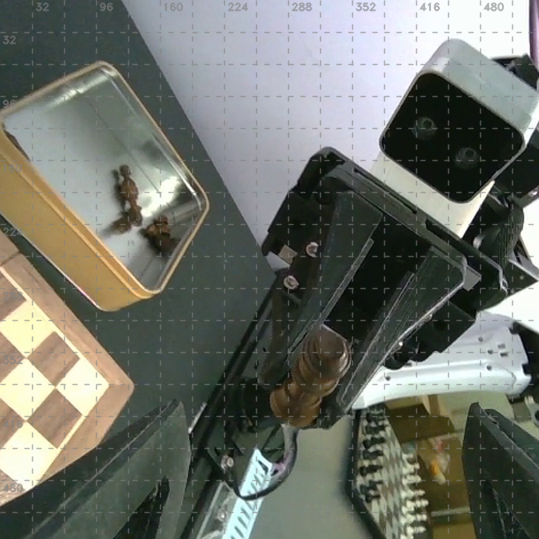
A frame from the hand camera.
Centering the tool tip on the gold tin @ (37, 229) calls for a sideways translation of 23.4 cm left.
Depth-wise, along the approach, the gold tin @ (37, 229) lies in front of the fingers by 25.9 cm.
